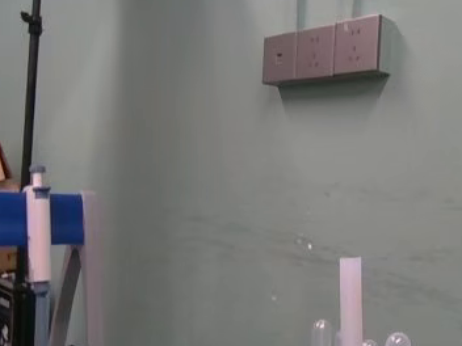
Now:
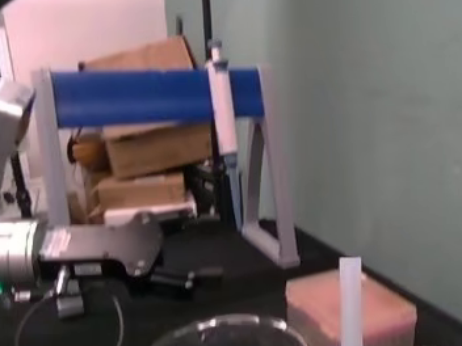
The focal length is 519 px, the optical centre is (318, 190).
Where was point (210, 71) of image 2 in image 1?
[29, 195]
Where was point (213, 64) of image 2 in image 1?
[33, 189]
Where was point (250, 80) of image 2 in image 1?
[72, 206]
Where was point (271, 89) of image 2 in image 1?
[94, 215]
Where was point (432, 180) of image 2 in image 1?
[250, 307]
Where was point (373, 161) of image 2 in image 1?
[193, 285]
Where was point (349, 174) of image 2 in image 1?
[168, 297]
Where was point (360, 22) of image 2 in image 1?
[189, 152]
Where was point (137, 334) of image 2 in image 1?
out of view
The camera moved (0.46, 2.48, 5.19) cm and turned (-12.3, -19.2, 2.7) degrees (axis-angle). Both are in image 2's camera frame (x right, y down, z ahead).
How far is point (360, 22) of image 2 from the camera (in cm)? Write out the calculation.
In image 1: (189, 152)
Lens distortion: small
With the camera's turn undone = (189, 152) rotated by (12.3, 19.2, -2.7) degrees = (360, 40)
Parallax in y = 40 − 22 = 18 px
Pixels from centre = 40 − 190 = -150 px
Depth = (focal length × move down − pixels from centre × move ahead) ÷ parallax = (519 × 2.48 − (-150) × 5.19) ÷ 18 = (1287.12 − (-778.5)) ÷ 18 = 2065.62 ÷ 18 = 114.8 cm
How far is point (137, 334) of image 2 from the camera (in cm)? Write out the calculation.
In image 1: out of view, so can't triangulate
Depth by eye ≈ 55.5 cm
